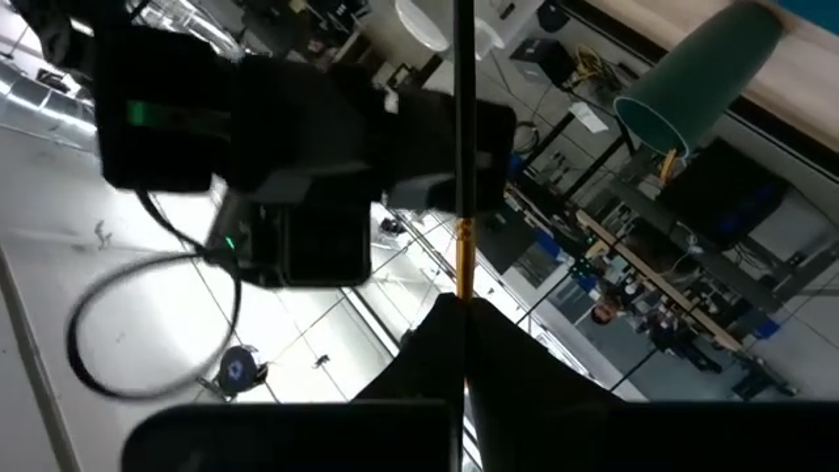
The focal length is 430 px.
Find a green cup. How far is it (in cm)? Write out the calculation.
Position in the image: (674, 104)
Opposite edges: (676, 46), (731, 101)
Span in the image = √((731 - 676)² + (101 - 46)²) = 78 px
Actual span ≈ 6.9 cm
Distance = focal length × actual span / span in the image = 430 × 6.9 / 78 = 38.0 cm
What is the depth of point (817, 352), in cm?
395.5
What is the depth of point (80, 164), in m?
3.473
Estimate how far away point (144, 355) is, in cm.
263.7
